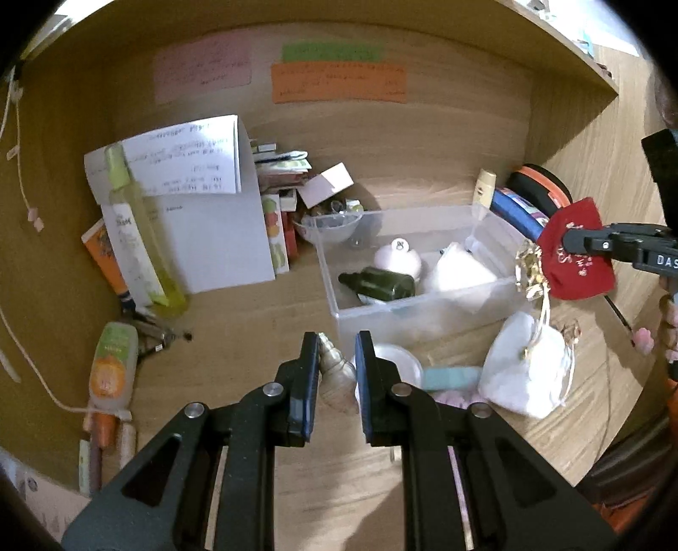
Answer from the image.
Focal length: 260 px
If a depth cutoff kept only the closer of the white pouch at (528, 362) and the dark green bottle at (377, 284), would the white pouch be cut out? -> no
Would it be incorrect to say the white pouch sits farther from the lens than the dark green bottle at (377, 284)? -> yes
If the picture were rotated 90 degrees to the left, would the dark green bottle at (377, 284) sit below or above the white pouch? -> below
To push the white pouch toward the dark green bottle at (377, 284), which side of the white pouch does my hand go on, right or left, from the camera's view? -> right
